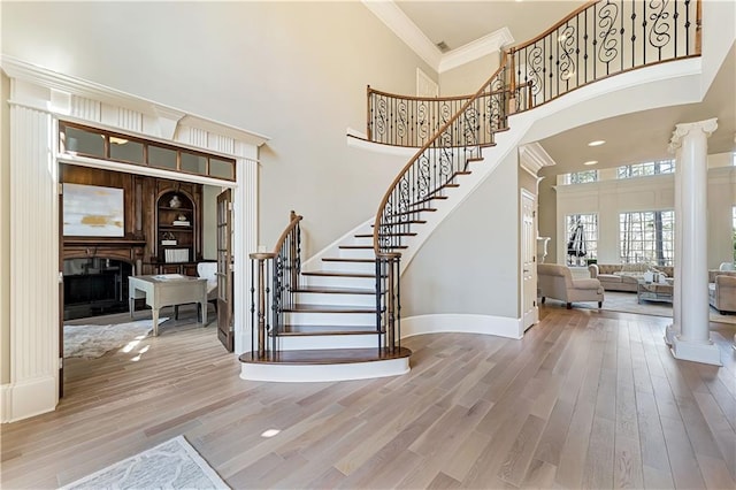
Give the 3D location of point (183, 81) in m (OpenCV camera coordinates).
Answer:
(-1.92, -1.71, 3.24)

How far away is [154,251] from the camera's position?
695cm

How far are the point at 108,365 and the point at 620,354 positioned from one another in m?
5.88

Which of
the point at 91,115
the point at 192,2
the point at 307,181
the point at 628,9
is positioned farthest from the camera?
the point at 628,9

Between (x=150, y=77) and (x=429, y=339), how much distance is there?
14.3ft

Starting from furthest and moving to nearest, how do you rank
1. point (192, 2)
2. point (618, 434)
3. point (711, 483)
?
point (192, 2) > point (618, 434) > point (711, 483)

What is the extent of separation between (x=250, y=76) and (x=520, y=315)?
479 cm

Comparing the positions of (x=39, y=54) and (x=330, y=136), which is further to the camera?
(x=330, y=136)

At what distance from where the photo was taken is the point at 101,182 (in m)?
6.29

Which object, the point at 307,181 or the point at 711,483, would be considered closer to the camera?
the point at 711,483

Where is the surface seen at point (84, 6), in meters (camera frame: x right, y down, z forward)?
(-2.43, -2.05, 2.66)

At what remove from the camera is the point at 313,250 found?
4.62 meters

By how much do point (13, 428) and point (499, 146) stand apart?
227 inches

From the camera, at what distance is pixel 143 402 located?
8.60 feet

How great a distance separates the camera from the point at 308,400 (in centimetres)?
260

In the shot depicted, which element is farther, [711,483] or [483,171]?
[483,171]

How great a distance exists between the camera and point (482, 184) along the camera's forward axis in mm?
4648

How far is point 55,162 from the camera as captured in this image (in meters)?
2.56

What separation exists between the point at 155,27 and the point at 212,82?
24.7 inches

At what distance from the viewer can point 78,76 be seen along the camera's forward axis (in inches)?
104

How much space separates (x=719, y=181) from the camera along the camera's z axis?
820 cm

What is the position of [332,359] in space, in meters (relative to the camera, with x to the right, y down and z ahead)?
(-0.35, 1.13, 3.06)

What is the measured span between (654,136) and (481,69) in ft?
14.1
